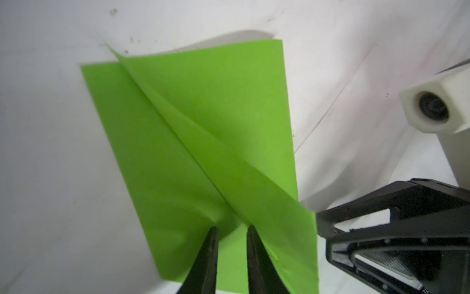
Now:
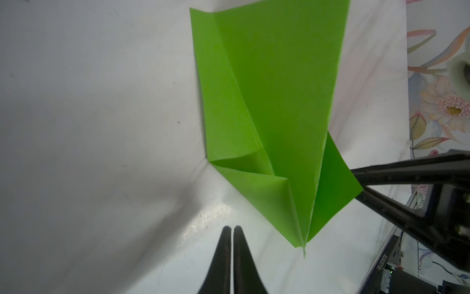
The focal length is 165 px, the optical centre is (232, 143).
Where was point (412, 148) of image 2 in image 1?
out of view
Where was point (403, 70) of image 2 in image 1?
out of view
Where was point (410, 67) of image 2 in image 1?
out of view
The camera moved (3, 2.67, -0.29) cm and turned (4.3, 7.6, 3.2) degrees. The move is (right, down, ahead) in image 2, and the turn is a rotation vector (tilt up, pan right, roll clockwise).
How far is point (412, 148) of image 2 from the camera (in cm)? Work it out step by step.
In image 1: out of view, so can't triangulate
Depth ≈ 46.1 cm
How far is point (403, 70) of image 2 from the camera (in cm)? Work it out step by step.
In image 1: out of view, so can't triangulate
Depth ≈ 36.6 cm
